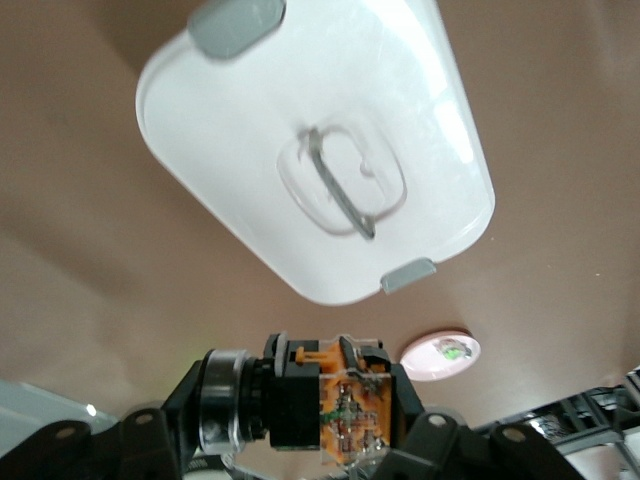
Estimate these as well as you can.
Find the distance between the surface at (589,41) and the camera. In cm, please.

approx. 45 cm

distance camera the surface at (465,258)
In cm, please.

approx. 67 cm

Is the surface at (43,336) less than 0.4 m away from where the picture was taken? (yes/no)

no

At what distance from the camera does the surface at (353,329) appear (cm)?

approx. 78 cm

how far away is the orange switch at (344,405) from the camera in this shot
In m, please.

approx. 0.13 m

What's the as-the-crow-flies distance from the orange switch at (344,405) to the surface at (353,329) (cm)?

approx. 66 cm

